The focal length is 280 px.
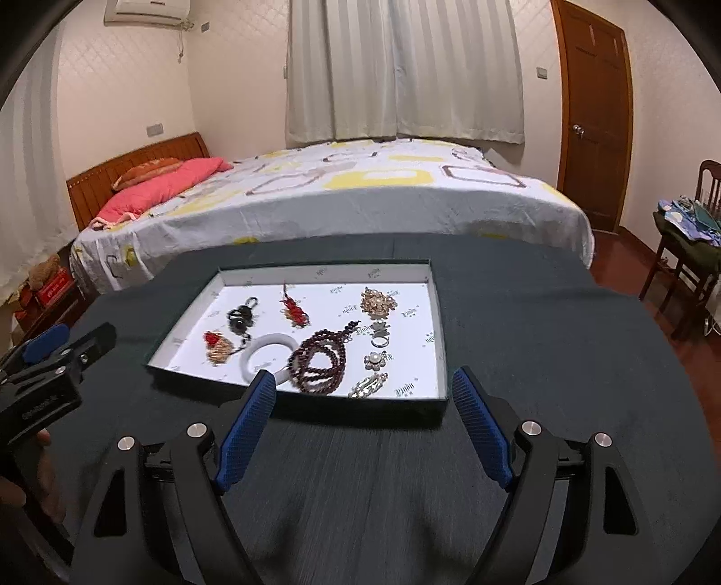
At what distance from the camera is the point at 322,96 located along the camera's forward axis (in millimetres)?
1482

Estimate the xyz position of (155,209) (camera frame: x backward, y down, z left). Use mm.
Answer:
(-878, -395, 893)

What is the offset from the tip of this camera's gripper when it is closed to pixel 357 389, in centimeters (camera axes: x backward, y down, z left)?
(-11.6, 4.3, 0.8)

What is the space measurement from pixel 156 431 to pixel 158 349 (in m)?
0.105

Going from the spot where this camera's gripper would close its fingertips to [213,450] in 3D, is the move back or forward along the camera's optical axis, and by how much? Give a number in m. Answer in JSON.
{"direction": "back", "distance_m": 0.063}

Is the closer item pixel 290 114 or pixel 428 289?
pixel 428 289

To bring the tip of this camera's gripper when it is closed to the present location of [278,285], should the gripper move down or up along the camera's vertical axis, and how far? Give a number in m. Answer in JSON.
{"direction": "up", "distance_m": 0.062}

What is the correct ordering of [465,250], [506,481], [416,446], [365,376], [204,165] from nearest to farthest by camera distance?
1. [506,481]
2. [416,446]
3. [365,376]
4. [465,250]
5. [204,165]

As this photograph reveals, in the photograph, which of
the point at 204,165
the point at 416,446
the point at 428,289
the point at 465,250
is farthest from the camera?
the point at 204,165

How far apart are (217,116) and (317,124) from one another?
0.904m

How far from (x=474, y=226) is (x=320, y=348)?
1.383ft

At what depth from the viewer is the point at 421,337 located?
0.952 ft

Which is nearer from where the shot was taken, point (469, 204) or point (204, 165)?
point (469, 204)

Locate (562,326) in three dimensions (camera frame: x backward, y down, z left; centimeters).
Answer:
(-27.6, 3.0, -24.3)

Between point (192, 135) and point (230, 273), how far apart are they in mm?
2184

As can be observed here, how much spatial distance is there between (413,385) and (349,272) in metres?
0.188

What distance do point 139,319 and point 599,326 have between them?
70.8 centimetres

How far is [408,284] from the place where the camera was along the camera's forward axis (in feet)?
1.211

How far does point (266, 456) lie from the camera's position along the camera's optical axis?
0.195 meters

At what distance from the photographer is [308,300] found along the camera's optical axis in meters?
0.361

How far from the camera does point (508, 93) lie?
49.46 inches

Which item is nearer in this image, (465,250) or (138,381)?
(138,381)

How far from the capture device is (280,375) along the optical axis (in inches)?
10.04

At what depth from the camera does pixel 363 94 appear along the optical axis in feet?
4.699

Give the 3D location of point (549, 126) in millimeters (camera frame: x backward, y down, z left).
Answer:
(-1361, -1280, -1344)

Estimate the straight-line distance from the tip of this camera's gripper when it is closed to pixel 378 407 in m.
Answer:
0.087

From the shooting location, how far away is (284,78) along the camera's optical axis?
145.2 cm
